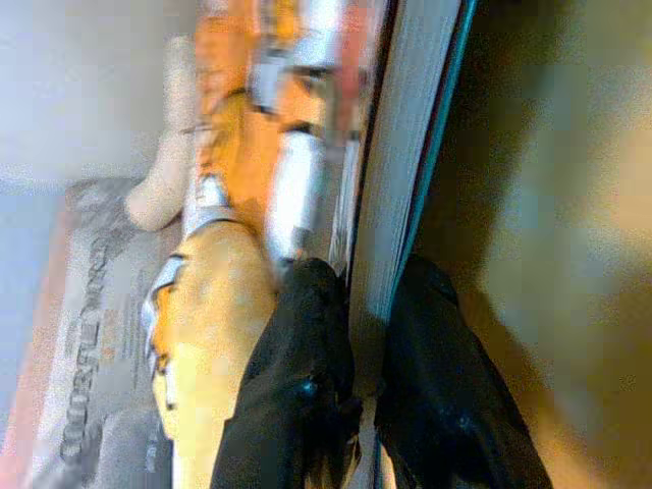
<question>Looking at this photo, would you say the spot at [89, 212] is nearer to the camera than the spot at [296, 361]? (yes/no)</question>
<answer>No.</answer>
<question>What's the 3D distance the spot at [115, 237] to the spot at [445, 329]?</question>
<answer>Around 991 mm, point to point.</answer>
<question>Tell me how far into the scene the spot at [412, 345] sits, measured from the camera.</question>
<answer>I'd say 68 mm.</answer>
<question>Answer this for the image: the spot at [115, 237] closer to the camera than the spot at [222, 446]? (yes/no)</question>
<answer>No.</answer>
